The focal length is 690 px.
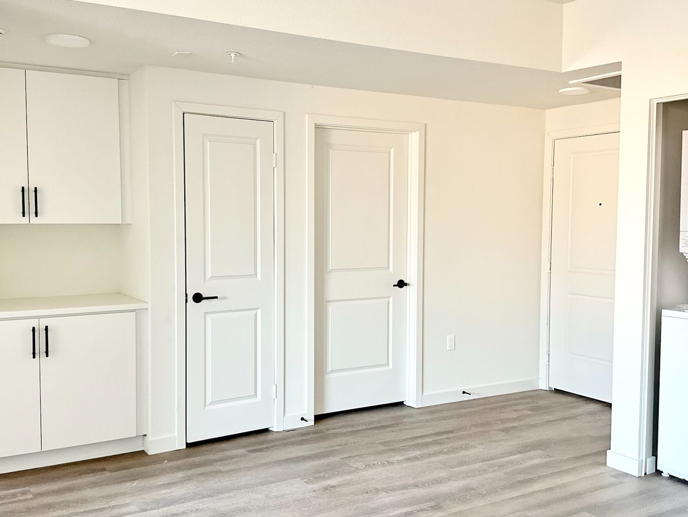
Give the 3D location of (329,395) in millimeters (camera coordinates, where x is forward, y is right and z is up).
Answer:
(4842, -105, -966)

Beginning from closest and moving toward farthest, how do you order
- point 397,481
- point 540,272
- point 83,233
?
point 397,481 → point 83,233 → point 540,272

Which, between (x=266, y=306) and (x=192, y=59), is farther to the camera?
(x=266, y=306)

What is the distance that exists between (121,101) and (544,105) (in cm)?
316

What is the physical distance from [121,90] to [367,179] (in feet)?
5.80

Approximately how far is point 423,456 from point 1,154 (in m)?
2.99

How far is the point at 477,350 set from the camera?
540 centimetres

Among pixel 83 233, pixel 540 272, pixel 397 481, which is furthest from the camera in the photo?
pixel 540 272

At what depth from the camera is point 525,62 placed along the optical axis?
4094 millimetres

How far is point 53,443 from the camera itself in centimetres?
380

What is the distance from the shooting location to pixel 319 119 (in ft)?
15.1

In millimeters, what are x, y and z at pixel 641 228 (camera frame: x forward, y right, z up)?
(3808, 1628, 167)

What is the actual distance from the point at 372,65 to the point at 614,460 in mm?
2637

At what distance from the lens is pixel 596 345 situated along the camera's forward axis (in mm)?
5248

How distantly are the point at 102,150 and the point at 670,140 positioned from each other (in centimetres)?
330

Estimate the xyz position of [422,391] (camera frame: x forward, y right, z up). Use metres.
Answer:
(5.14, 0.58, -0.99)

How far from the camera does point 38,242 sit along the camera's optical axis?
4269 millimetres

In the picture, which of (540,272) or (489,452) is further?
(540,272)

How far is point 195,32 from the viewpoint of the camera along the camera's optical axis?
3239mm

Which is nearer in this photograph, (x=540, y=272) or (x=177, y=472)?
(x=177, y=472)

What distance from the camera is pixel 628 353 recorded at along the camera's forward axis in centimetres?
391

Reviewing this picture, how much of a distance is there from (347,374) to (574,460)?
1.62 meters

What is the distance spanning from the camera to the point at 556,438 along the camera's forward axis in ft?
14.5
